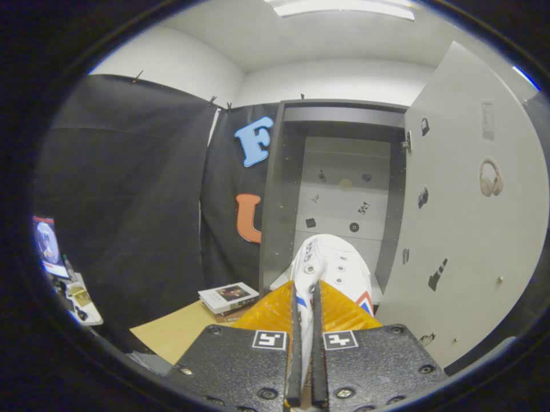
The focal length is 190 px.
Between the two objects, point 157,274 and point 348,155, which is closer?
point 348,155

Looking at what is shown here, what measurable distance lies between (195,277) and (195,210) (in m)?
0.509

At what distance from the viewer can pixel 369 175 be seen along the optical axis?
64.5cm

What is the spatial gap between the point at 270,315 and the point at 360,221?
2.111 feet

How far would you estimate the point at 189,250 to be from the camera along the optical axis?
1081 millimetres

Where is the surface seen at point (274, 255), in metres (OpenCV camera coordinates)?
(-0.004, 0.174, 0.560)

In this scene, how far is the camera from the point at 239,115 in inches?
46.88

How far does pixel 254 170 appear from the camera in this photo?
109.4 cm

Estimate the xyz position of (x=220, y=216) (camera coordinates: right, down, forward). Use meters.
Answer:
(-0.331, 0.067, 1.109)

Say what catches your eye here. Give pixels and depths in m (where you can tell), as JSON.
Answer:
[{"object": "shoe cabinet", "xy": [340, 189], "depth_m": 0.685}, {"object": "white shoe", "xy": [332, 269]}, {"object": "headphone sticker", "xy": [491, 177]}, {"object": "cabinet door", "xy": [469, 229]}, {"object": "light wooden worktop", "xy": [177, 332], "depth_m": 0.508}, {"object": "small lit screen", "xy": [47, 245]}]

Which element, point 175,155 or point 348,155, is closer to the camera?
point 348,155

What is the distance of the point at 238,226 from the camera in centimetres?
107.2

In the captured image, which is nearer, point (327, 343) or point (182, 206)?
point (327, 343)

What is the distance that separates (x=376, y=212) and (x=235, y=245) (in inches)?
31.17

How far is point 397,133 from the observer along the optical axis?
16.36 inches

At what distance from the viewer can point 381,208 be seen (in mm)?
620

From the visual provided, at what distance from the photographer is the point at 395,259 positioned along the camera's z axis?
0.365m

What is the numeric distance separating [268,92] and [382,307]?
1.990 metres
